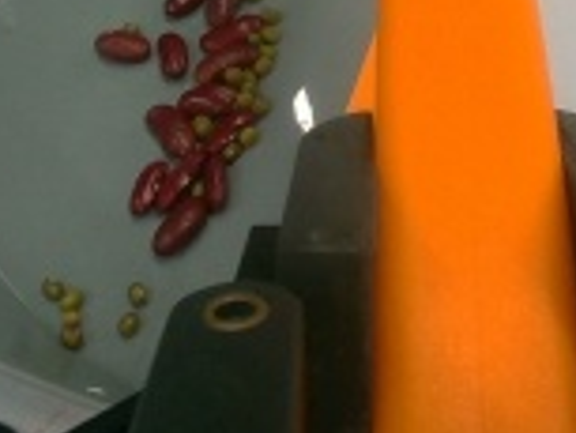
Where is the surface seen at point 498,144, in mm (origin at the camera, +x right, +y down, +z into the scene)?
(24, -8, 90)

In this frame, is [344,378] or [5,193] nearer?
[344,378]

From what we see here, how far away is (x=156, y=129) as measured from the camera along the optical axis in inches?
8.44

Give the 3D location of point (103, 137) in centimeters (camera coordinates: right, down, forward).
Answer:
(-4.7, -2.1, 21.7)

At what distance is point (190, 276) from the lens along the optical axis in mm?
197

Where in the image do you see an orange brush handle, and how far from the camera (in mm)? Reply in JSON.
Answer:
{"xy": [468, 62], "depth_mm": 98}

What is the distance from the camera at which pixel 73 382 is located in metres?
0.186

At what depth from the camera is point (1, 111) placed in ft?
0.739

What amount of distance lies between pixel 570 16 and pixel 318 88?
72mm

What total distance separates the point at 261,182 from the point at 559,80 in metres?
0.081

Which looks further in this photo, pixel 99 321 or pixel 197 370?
pixel 99 321

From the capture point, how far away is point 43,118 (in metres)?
0.222

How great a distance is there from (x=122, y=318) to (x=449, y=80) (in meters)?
0.120

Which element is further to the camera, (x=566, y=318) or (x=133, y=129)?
(x=133, y=129)

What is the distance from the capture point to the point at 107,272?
0.659ft

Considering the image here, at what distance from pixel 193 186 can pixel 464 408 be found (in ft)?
0.449

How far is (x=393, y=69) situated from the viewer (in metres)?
0.101

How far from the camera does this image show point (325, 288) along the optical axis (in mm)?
77
